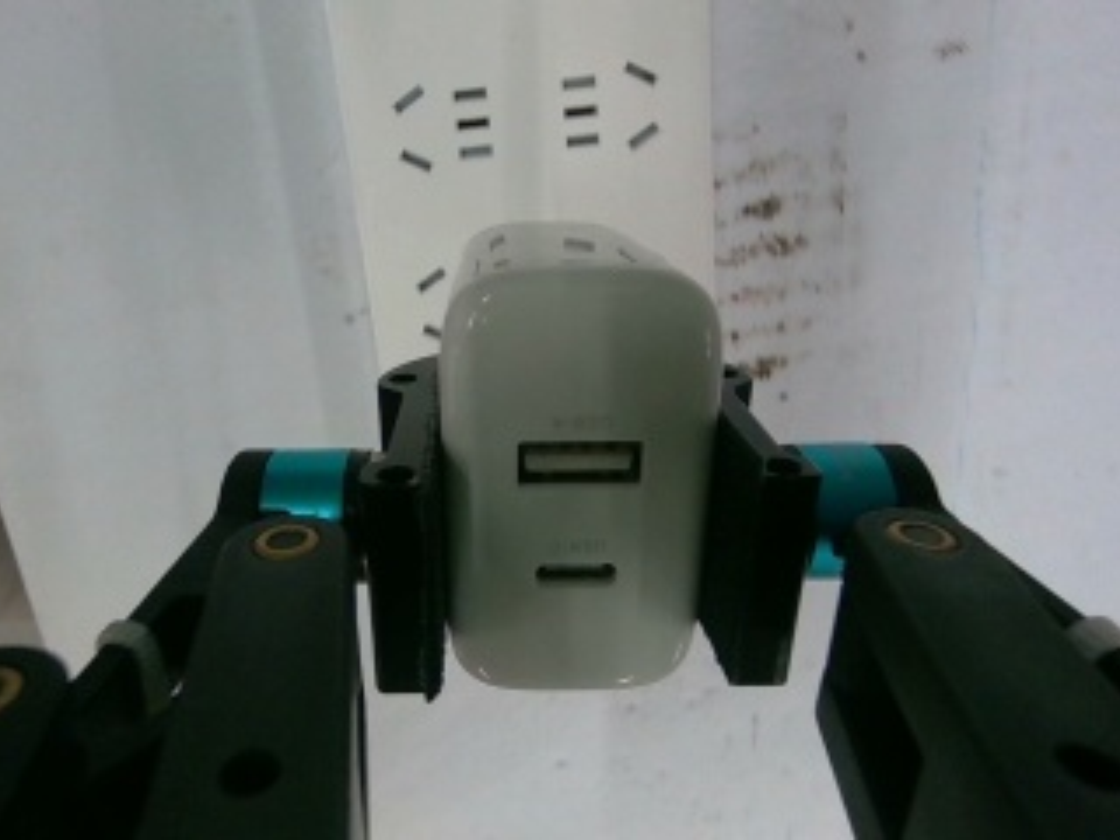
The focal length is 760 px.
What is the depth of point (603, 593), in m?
0.096
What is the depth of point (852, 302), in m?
0.217
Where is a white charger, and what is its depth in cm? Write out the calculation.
Position in the image: (579, 509)
Edges: (449, 456), (708, 456)
Size in the image = 708 - 449 = 259 px
Real size ~ 3.1 cm
Distance = focal length * real size / size in the image = 760 * 3.1 / 259 = 9.1 cm
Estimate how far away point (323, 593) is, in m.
0.067
